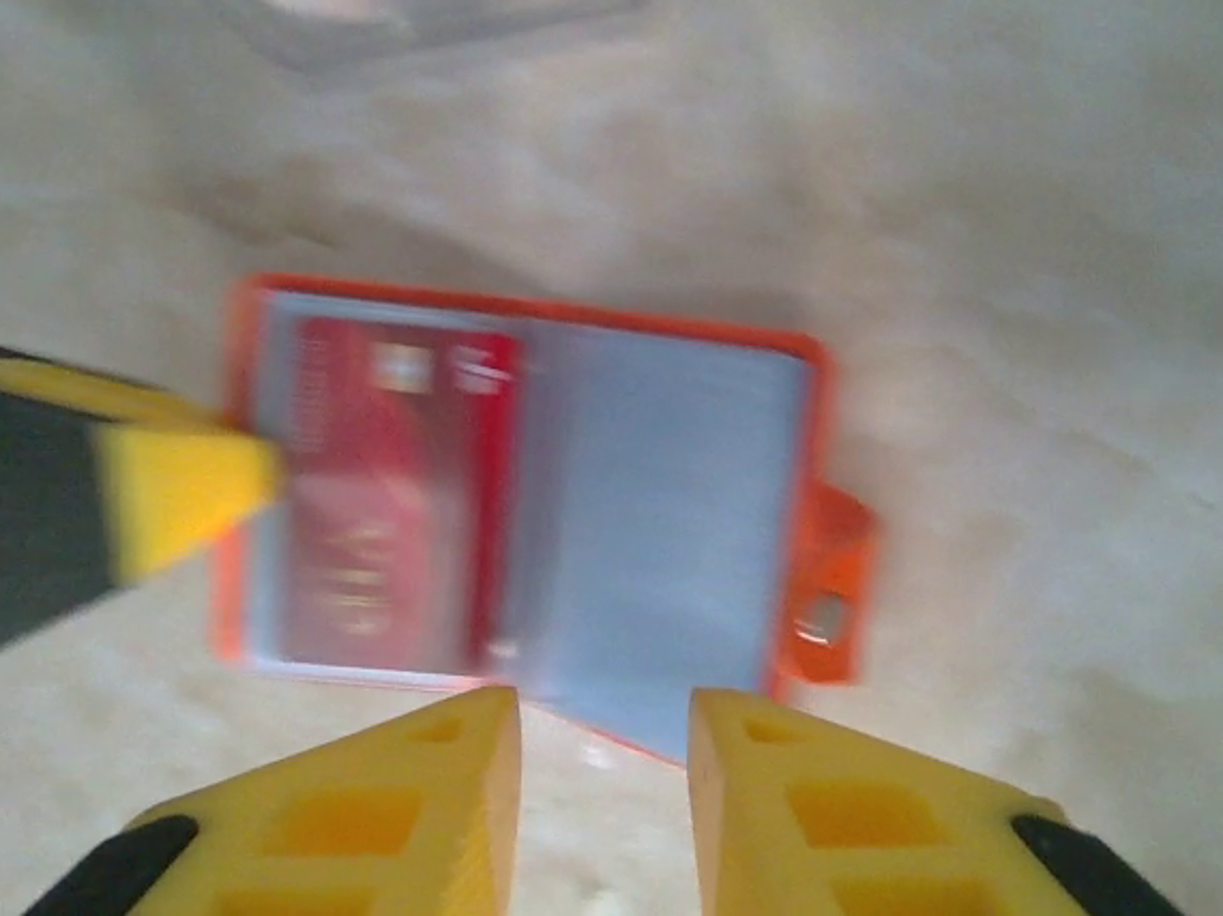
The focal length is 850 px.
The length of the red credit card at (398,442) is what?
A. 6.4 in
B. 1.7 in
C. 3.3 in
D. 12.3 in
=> C.
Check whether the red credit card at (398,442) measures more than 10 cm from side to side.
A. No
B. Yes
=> A.
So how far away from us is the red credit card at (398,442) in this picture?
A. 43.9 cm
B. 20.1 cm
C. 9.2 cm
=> B.
